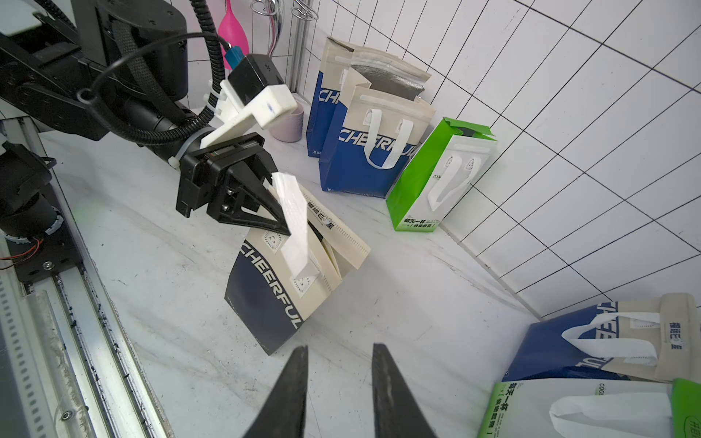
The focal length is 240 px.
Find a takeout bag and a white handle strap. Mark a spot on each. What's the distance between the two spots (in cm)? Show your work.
Takeout bag: at (273, 287), depth ≈ 31.4 cm
White handle strap: at (295, 219), depth ≈ 25.0 cm
Offset across the image ≈ 9.1 cm
Depth offset = 31.4 - 25.0 = 6.4 cm
Straight-line distance = √(offset across the image² + depth offset²) = √(9.1² + 6.4²) = 11.1 cm
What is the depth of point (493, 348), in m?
0.53
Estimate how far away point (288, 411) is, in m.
0.06
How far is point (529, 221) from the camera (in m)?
0.59
